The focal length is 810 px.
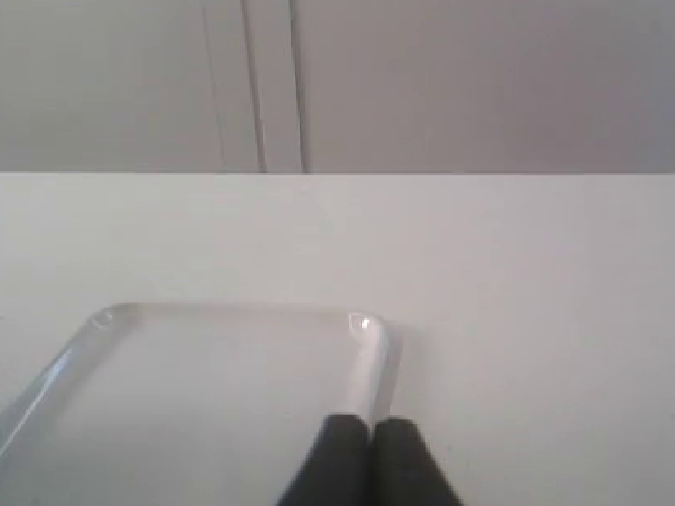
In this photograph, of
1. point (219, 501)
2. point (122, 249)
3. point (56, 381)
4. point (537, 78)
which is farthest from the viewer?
point (537, 78)

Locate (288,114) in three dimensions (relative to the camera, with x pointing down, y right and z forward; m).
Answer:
(-0.140, -0.049, 0.823)

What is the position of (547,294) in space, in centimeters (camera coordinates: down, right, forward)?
(2.8, 14.1, 54.0)

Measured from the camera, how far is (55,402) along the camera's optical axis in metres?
0.468

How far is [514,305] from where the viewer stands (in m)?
0.530

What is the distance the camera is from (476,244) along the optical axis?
24.24 inches

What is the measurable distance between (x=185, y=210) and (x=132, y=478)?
34.4 cm

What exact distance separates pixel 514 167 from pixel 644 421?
475 mm

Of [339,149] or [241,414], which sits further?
[339,149]

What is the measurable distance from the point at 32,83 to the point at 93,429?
0.496m

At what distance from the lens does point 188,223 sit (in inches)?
27.05

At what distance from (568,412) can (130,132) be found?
57.0 centimetres

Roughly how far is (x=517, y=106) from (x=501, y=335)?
1.308ft

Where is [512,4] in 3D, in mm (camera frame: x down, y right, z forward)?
(-242, 171, 791)

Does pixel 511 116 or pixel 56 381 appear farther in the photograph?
pixel 511 116

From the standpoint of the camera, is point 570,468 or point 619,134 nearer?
point 570,468

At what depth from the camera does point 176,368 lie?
0.490 metres

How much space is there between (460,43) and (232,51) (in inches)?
8.80

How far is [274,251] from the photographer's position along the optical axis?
626 millimetres

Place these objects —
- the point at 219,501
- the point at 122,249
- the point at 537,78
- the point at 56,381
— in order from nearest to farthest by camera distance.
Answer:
the point at 219,501, the point at 56,381, the point at 122,249, the point at 537,78

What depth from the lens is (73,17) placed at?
79.4cm

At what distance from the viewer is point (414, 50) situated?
0.804 metres

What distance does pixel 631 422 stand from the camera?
0.416 meters
